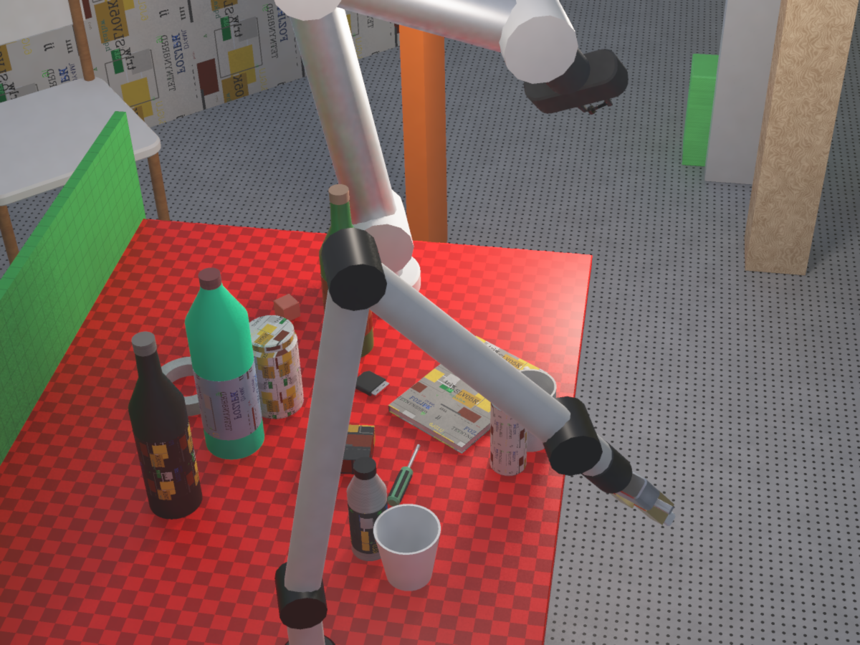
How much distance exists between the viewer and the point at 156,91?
411.9cm

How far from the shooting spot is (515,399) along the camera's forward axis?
4.461ft

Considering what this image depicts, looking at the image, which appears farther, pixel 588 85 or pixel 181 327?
pixel 181 327

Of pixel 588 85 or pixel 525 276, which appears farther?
pixel 525 276

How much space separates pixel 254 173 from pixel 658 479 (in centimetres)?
162.6

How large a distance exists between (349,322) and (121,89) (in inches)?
115.44

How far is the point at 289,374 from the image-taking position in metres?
2.008

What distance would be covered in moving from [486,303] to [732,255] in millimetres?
1515

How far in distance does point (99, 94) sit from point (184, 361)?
1.499 m

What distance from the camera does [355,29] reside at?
441.4cm

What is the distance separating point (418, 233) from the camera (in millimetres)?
3324

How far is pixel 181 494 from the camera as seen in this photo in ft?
6.164

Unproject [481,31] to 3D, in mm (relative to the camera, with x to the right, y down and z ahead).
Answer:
(73, -409, 1893)

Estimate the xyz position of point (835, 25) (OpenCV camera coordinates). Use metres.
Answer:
(0.926, -0.677, 3.071)

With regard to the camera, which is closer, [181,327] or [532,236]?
[181,327]

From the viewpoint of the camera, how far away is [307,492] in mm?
1476

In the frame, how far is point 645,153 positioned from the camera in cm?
399.9
